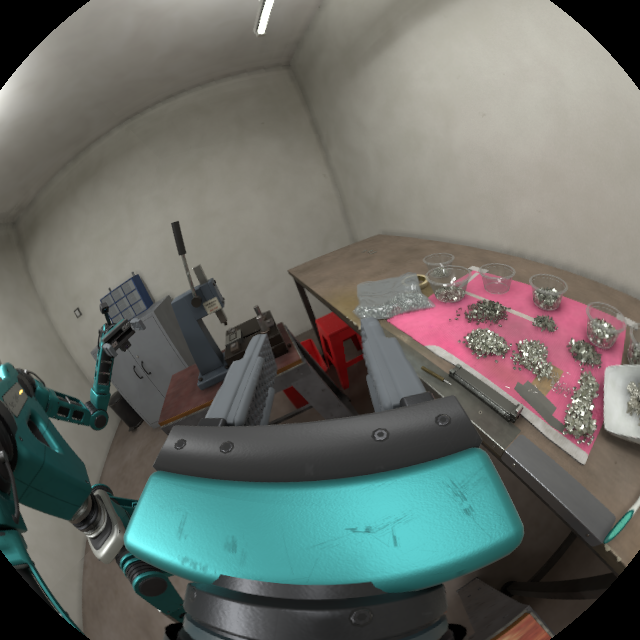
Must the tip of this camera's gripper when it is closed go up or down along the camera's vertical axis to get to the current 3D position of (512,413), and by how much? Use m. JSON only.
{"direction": "down", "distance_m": 0.130}

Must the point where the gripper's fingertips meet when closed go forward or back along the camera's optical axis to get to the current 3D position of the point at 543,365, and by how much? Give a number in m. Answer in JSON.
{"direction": "forward", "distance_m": 0.152}

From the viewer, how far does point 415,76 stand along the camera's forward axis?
1.991 ft

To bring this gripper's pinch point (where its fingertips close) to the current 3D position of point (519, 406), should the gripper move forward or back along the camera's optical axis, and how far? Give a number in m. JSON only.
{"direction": "forward", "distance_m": 0.106}

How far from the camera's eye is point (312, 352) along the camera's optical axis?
5.878 ft

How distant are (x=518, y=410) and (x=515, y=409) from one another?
0.52 inches

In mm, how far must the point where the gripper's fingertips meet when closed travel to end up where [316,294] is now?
881

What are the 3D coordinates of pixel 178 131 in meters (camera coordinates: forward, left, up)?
(1.266, 1.165, 1.552)

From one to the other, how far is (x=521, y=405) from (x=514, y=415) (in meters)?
0.019

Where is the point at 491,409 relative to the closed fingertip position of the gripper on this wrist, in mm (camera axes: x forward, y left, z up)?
(157, -294, -136)

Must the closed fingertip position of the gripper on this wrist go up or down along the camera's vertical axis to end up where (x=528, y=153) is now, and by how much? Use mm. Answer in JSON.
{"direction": "up", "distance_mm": 594}

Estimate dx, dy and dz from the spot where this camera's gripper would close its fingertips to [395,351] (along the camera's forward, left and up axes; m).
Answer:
(-0.048, -0.037, 0.002)

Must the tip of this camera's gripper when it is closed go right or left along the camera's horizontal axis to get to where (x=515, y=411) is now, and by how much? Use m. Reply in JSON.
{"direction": "right", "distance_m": 0.304}

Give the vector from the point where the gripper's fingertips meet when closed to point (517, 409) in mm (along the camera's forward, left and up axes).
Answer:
(104, -305, -121)

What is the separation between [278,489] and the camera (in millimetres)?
44

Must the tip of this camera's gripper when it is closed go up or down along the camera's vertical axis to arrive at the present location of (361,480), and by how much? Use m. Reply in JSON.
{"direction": "down", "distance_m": 0.020}

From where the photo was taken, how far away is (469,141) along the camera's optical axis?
2.099ft

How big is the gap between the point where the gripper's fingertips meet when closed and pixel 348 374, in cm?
151.4

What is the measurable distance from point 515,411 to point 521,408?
1.3 cm

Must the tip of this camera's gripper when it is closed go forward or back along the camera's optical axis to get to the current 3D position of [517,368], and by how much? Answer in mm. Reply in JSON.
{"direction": "forward", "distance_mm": 191}
